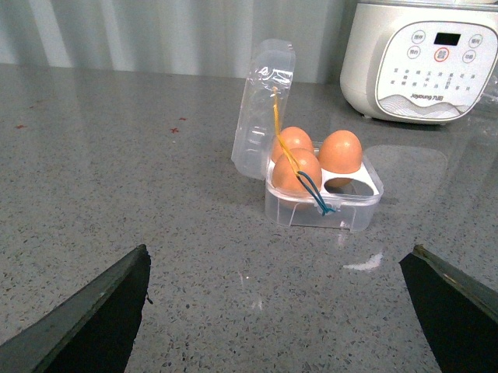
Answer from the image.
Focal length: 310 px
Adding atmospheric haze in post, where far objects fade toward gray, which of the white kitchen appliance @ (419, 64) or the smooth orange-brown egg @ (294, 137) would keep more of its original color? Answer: the smooth orange-brown egg
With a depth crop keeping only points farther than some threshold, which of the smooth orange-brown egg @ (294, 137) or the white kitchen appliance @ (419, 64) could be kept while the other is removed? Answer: the white kitchen appliance
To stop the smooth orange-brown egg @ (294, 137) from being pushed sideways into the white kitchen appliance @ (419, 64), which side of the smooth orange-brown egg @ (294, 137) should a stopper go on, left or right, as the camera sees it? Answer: right
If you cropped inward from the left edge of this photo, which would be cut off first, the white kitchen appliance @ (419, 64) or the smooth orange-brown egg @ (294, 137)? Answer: the smooth orange-brown egg
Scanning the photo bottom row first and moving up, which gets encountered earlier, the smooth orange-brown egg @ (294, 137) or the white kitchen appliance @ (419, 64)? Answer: the smooth orange-brown egg
